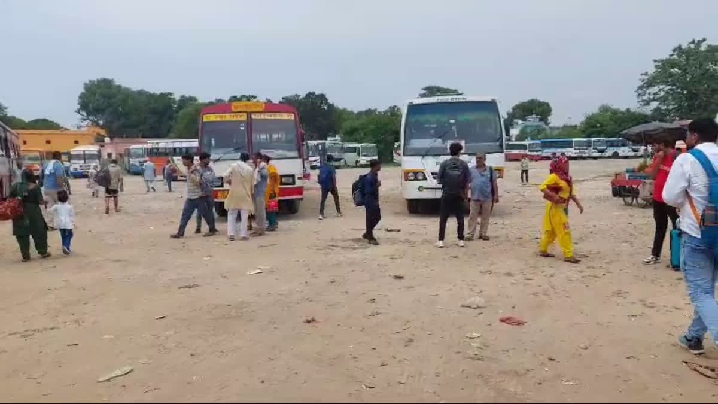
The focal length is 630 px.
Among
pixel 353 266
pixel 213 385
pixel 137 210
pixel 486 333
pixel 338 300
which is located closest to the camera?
pixel 213 385

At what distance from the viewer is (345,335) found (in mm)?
5336

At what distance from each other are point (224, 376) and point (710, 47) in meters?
54.5

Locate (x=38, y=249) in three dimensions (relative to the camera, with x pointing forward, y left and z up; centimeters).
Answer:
(998, 510, -75)

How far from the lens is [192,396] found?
161 inches

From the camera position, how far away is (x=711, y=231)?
4578mm

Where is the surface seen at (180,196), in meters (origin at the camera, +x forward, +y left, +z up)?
(23.08, 6.56, 0.20)

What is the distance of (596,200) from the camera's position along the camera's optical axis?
60.0 feet

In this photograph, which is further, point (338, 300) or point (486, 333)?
point (338, 300)

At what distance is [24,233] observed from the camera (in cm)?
975

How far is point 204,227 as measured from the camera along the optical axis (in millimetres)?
13453

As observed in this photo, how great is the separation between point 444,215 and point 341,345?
191 inches

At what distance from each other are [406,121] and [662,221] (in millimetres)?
7039

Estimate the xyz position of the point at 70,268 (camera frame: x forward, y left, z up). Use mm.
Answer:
(9070, 4181, -962)

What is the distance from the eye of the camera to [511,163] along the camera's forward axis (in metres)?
50.6

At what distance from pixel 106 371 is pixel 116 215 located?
13.0 m

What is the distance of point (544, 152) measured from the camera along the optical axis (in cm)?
5609

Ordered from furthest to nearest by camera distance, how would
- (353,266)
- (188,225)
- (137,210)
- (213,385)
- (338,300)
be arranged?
(137,210) > (188,225) > (353,266) > (338,300) > (213,385)

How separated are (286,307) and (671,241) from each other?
15.8 ft

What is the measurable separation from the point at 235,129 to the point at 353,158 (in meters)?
36.5

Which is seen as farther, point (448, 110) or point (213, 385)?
point (448, 110)

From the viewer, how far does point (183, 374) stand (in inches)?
177

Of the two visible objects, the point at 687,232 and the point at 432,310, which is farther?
the point at 432,310
